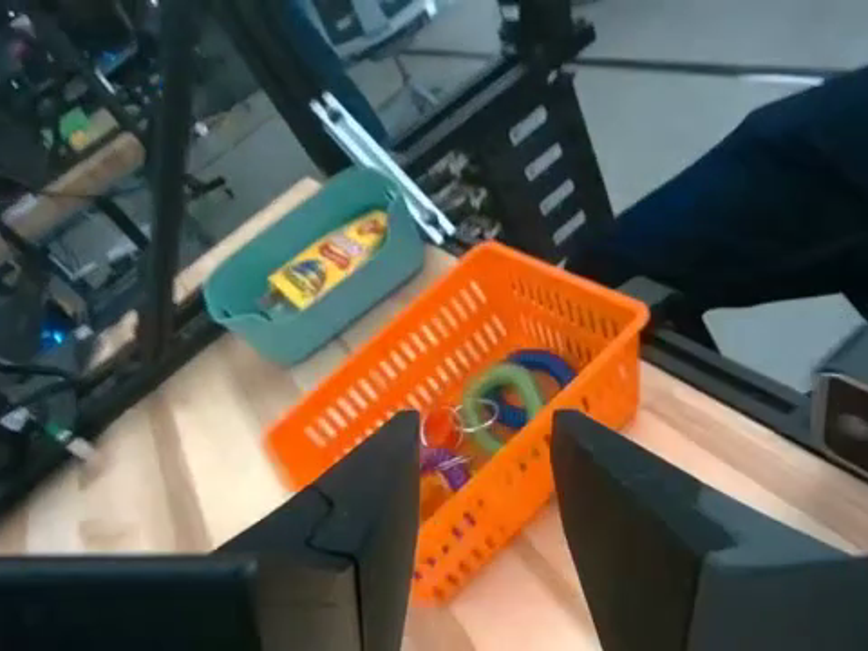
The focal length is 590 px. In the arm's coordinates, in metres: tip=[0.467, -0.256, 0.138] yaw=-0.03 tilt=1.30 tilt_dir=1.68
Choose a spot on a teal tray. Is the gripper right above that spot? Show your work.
Teal tray: pixel (330, 310)
Where the gripper would land: below the picture
Offset right in the picture ~ -0.144 m
Offset up in the picture ~ 0.250 m
Picture right, in the arm's axes = (cos(yaw), sin(yaw)) = (cos(-0.03), sin(-0.03)) = (1.000, -0.030)
Picture up, in the arm's axes = (-sin(yaw), cos(yaw)) = (0.030, 1.000)
Move = offset right * picture right + offset up * picture up = -0.144 * (1.000, -0.030) + 0.250 * (0.030, 1.000) = (-0.136, 0.254) m
New position = tip + move = (0.467, -0.256) + (-0.136, 0.254) = (0.331, -0.002) m
Length of the move = sqrt((-0.136)**2 + 0.254**2) = 0.288 m
Lined up (within 0.02 m)? 0.288 >= 0.02, so no
